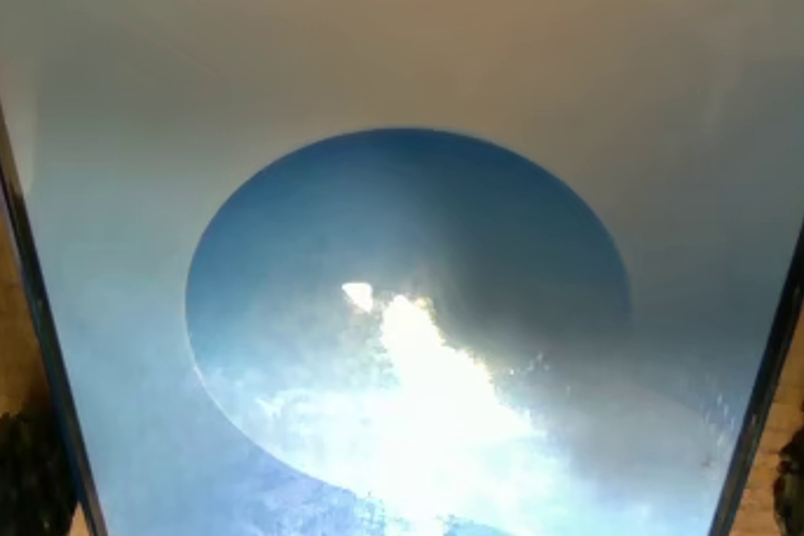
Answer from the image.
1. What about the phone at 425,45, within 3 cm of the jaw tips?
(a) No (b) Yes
(a) No
